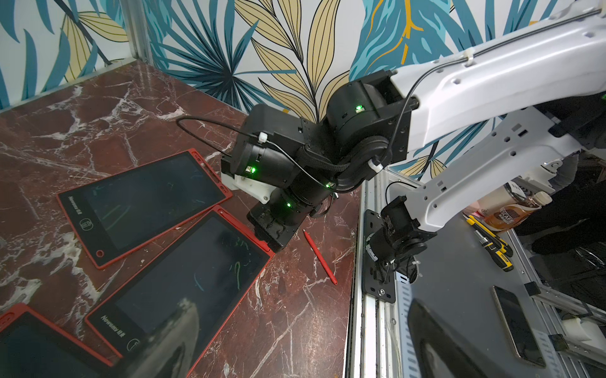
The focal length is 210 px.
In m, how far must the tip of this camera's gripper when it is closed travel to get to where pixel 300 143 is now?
0.14

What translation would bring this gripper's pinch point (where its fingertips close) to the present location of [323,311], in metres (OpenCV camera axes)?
(0.038, 0.153, 0.278)

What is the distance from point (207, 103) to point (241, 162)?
48.3 centimetres

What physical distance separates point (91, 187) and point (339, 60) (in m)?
0.56

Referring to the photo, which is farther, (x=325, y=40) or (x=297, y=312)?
(x=325, y=40)

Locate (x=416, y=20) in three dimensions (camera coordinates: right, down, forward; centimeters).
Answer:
(24.1, -33.2, 44.8)

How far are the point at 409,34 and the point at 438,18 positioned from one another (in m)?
0.05

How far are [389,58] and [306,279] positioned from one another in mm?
504

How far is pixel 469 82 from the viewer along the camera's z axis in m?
0.18

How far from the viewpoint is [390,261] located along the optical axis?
0.45 meters

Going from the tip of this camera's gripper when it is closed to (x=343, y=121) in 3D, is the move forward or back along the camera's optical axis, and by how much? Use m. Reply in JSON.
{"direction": "forward", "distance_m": 0.105}

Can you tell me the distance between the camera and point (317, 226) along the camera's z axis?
47.2cm

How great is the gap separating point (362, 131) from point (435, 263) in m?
0.49

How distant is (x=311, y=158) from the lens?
20.8cm

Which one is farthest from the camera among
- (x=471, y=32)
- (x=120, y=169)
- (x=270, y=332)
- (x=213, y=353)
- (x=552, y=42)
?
(x=471, y=32)

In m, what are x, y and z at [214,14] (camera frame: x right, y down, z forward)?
(-0.221, -0.407, 0.531)

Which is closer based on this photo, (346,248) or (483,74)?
(483,74)

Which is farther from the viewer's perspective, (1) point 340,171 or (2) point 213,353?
(2) point 213,353

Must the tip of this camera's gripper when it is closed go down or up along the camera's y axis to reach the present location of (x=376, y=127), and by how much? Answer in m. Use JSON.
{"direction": "up", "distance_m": 0.100}

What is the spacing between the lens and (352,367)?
0.34 meters

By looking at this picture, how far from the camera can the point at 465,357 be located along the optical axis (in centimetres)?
6.3

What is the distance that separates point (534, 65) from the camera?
0.17m

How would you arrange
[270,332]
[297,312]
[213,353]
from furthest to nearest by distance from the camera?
[297,312] > [270,332] > [213,353]

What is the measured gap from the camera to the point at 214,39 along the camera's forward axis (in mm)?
570

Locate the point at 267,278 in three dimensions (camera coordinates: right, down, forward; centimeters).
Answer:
(-6.0, 14.9, 37.1)

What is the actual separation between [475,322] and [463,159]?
374 mm

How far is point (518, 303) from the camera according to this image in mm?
524
